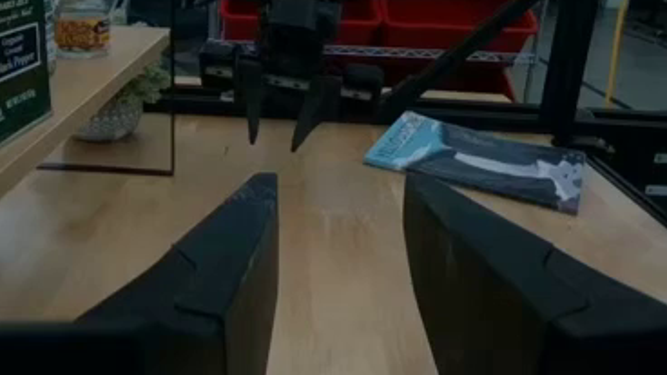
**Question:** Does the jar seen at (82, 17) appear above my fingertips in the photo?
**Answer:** Yes

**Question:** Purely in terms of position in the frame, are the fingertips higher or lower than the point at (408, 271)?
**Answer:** Higher

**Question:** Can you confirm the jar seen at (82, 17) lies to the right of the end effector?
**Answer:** No

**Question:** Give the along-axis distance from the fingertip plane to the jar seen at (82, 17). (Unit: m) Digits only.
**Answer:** 0.302

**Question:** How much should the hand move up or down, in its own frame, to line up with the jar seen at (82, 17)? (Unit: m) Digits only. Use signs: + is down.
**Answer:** 0.027

